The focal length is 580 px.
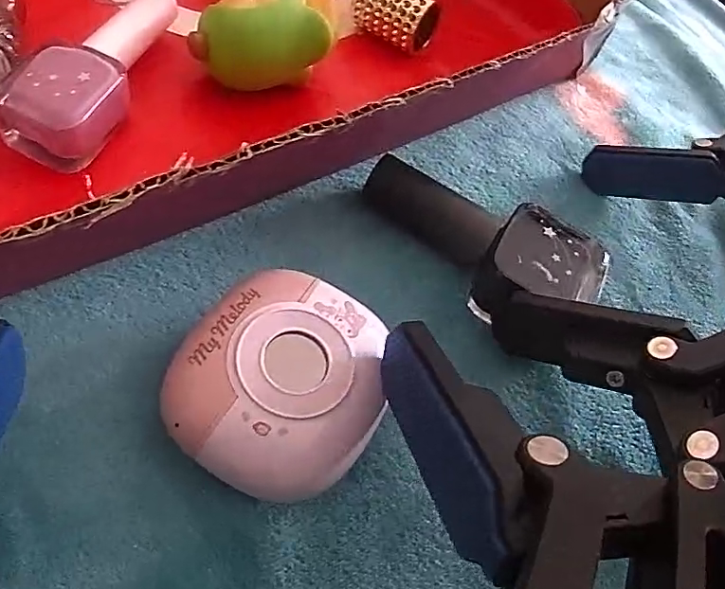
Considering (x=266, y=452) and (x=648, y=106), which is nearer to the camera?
(x=266, y=452)

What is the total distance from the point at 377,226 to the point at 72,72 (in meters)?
0.103

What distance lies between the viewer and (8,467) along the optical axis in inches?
4.41

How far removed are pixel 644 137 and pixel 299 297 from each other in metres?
0.184

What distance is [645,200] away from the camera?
0.213 meters

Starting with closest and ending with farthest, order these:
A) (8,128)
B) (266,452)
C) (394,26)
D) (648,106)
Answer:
(266,452) → (8,128) → (394,26) → (648,106)

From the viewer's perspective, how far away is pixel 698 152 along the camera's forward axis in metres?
0.180

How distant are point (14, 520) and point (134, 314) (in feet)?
0.200

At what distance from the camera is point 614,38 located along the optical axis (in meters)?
0.282

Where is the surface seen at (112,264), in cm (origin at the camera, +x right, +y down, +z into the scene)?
(-6.6, -0.7, 14.6)

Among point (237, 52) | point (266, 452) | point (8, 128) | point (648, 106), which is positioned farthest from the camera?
point (648, 106)

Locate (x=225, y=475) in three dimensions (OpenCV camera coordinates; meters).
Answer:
(-0.026, 0.038, 0.113)

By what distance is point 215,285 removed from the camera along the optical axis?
0.151 meters

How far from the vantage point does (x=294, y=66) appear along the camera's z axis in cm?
17.3

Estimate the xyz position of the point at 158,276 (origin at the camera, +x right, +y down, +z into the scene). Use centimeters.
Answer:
(-5.4, -0.4, 14.8)

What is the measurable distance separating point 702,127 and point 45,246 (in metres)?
0.294

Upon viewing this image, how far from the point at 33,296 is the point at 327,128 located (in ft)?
0.285

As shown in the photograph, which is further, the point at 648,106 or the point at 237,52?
the point at 648,106

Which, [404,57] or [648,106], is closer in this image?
[404,57]

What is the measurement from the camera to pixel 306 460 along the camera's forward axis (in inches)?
4.46

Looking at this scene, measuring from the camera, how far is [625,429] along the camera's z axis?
15.8cm

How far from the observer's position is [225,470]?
0.368 feet

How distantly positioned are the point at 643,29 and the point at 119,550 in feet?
1.175
